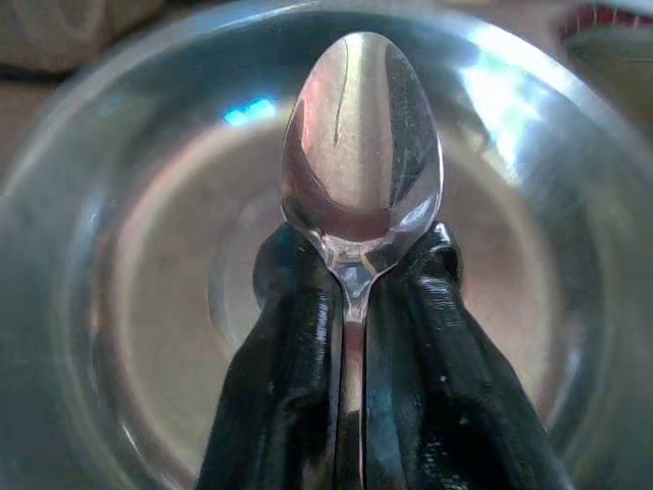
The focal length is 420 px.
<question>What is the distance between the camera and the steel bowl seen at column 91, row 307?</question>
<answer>0.125 meters.</answer>
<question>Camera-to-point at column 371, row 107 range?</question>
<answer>It's about 0.105 meters away.</answer>
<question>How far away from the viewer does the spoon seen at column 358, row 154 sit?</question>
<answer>It's about 0.100 meters away.</answer>
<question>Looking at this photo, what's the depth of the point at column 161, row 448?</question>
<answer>Looks like 0.107 meters.</answer>
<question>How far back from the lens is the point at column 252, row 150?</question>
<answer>Approximately 0.155 meters.</answer>
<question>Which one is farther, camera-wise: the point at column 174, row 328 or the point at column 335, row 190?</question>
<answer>It would be the point at column 174, row 328.</answer>
